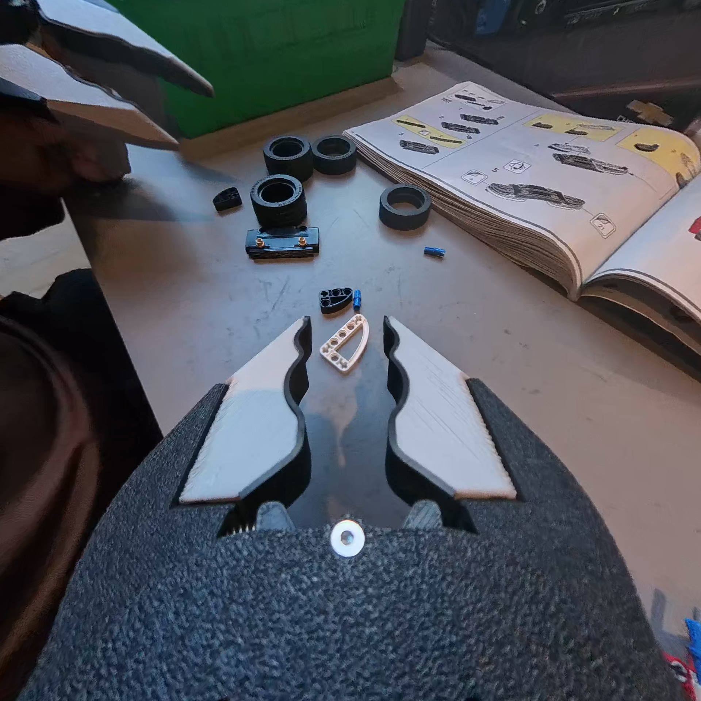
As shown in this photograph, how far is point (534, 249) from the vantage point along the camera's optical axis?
0.680ft

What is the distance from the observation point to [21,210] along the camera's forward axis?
0.791 feet

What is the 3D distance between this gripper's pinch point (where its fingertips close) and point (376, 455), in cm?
7.3

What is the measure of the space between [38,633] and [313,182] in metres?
0.359

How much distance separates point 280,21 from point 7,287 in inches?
59.20

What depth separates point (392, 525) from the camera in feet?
0.477

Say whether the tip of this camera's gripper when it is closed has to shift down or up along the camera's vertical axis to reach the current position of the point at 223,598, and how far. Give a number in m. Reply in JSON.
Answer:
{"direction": "down", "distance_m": 0.052}

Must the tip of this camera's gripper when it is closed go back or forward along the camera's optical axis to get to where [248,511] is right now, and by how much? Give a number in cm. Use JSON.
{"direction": "back", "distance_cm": 8.9}

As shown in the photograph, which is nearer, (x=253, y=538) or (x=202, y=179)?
(x=253, y=538)

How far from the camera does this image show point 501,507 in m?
0.061

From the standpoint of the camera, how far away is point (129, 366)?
0.279 metres

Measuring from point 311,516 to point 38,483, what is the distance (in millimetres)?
162

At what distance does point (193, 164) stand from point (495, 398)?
0.345 m

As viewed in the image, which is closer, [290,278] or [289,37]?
[290,278]

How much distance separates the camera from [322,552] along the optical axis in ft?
0.163

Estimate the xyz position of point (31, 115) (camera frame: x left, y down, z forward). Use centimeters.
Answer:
(20.2, -14.9, 18.6)

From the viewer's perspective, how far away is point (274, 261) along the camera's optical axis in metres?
0.229

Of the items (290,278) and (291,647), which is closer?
(291,647)

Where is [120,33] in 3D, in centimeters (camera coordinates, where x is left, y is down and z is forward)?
(14.0, -19.4, 17.9)

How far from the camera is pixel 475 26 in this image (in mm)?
367

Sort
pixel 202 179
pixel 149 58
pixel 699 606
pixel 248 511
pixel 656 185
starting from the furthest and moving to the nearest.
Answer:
1. pixel 202 179
2. pixel 656 185
3. pixel 149 58
4. pixel 699 606
5. pixel 248 511

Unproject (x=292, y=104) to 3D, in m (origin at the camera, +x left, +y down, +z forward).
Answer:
(0.066, -0.282, 0.337)

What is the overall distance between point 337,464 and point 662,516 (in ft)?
0.536

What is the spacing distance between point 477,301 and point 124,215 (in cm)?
30.1

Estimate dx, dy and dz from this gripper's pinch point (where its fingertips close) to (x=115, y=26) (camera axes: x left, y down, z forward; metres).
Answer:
(0.143, -0.184, 0.027)

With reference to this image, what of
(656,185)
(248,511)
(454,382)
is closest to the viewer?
(248,511)

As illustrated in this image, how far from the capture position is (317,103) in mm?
343
